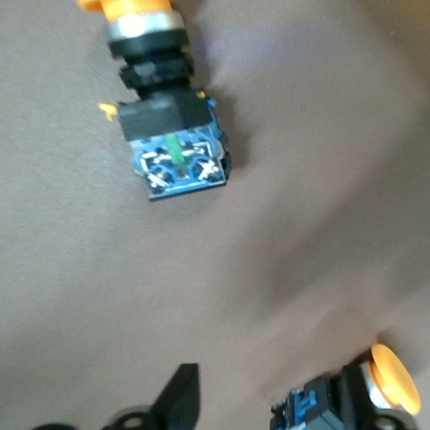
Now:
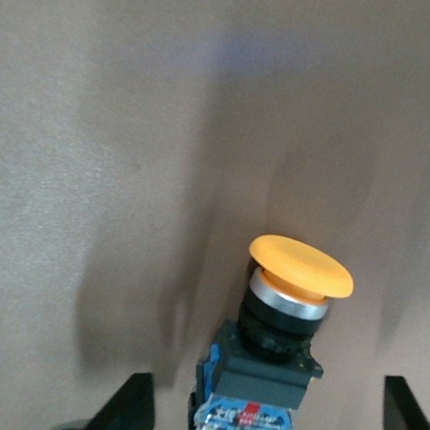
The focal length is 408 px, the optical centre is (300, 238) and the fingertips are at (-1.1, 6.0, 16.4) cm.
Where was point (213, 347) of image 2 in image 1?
[312, 393]
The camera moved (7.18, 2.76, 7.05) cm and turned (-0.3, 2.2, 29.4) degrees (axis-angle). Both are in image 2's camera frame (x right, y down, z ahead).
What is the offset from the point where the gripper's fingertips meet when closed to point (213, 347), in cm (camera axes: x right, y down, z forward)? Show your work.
In image 1: (312, 393)
Lens distortion: small
With the camera's turn undone = (312, 393) rotated by (0.3, -2.2, -29.4) degrees = (371, 368)
Parallax in x = 371 − 213 = 158 px
Pixels from centre = 371 − 300 = 71 px
Depth = (focal length × move right − pixels from centre × move ahead) / parallax = (408 × 7.18 − 71 × 7.05) / 158 = (2929.44 − 500.55) / 158 = 2428.89 / 158 = 15.4 cm
Right of the camera = (x − centre x) × depth / focal length = (213 − 300) × 15.4 / 408 = -3.3 cm
Down from the camera = (y − centre y) × depth / focal length = (347 − 238) × 15.4 / 408 = 4.1 cm
Offset = (right, down, depth) − fingertips = (-3.3, 4.1, 15.4) − (-1.1, 6.0, 16.4) = (-2.2, -1.9, -1.0) cm
Would the fingertips close on that exact spot? no
